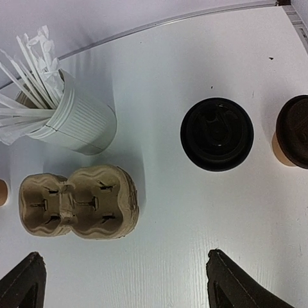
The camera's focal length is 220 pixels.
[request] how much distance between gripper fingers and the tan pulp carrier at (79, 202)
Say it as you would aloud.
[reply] Twenty-five centimetres
